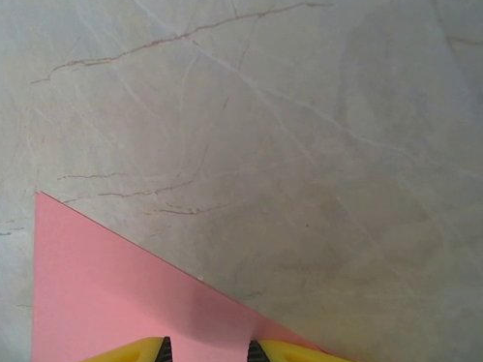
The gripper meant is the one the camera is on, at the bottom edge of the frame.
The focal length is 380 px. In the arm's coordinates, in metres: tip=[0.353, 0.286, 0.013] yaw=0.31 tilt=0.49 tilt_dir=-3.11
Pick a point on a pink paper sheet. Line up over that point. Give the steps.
Pink paper sheet: pixel (105, 293)
Going straight down, the gripper lands at: (220, 347)
Error right in the picture ≈ -0.036 m
Error up in the picture ≈ 0.006 m
Picture right, in the arm's axes = (cos(yaw), sin(yaw)) = (cos(0.31), sin(0.31)) = (0.952, 0.305)
Picture up, in the arm's axes = (-sin(yaw), cos(yaw)) = (-0.305, 0.952)
Move = error right × picture right + error up × picture up = -0.036 × (0.952, 0.305) + 0.006 × (-0.305, 0.952) = (-0.036, -0.005) m
Target = tip + move = (0.353, 0.286) + (-0.036, -0.005) = (0.317, 0.281) m
Length of the move = √((-0.036)² + (-0.005)²) = 0.036 m
Lined up before moving (within 0.02 m)? 0.036 ≥ 0.02, so no
